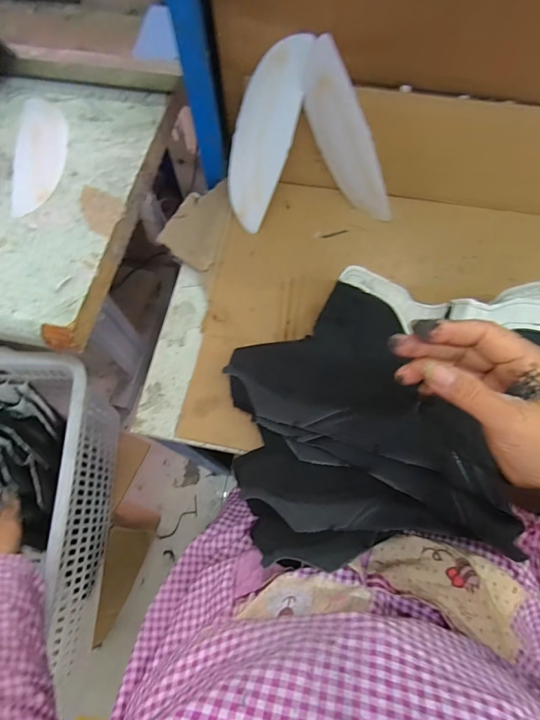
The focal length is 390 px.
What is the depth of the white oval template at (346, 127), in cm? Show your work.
Opposite edges: (316, 38), (387, 221)
Physical size: about 24.4 cm
Size in the image = sqrt((387 - 316)^2 + (221 - 38)^2) = 196 px
Distance = focal length * physical size / size in the image = 390 * 24.4 / 196 = 48.6 cm
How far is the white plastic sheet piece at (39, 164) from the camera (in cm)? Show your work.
Opposite edges: (39, 98), (22, 217)
Physical size: about 16.6 cm
Size in the image = sqrt((39 - 22)^2 + (217 - 98)^2) = 120 px
Distance = focal length * physical size / size in the image = 390 * 16.6 / 120 = 54.0 cm
